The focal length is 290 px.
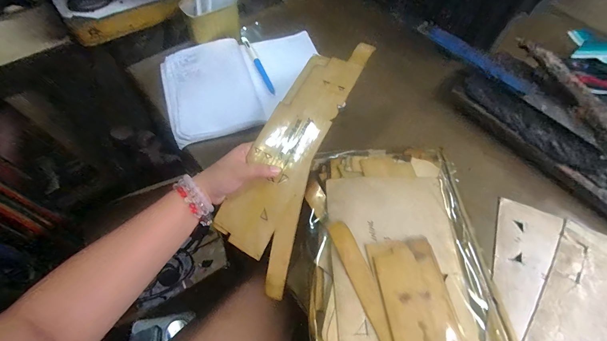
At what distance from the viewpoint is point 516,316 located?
1.143 feet

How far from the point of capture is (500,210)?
0.43 meters

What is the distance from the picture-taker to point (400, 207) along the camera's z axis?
1.275 feet

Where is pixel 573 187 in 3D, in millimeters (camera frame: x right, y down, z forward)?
(409, 25, 436)

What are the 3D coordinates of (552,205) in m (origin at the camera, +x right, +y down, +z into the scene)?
(0.378, 0.053, 0.438)

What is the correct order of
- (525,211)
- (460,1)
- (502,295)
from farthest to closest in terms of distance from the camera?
(460,1)
(525,211)
(502,295)

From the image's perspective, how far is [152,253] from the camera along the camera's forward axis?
0.34 meters

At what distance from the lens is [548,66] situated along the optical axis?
486mm

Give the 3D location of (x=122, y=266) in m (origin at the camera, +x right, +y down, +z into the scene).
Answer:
(-0.197, 0.105, 0.315)

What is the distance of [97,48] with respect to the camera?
1.788 ft

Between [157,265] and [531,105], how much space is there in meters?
0.60

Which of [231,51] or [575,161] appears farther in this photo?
[231,51]

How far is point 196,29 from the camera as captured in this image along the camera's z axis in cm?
53.2

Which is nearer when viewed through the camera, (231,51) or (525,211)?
(525,211)

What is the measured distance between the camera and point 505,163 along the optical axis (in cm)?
46.6

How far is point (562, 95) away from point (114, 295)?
688 millimetres

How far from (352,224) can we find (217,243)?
32.70 inches

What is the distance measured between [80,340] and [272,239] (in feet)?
0.71

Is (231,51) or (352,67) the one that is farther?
(231,51)

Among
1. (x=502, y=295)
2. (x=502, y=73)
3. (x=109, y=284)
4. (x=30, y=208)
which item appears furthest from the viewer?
(x=30, y=208)

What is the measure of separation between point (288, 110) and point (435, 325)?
0.32m

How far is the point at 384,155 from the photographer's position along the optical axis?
1.444ft

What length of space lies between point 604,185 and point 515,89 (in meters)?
0.19
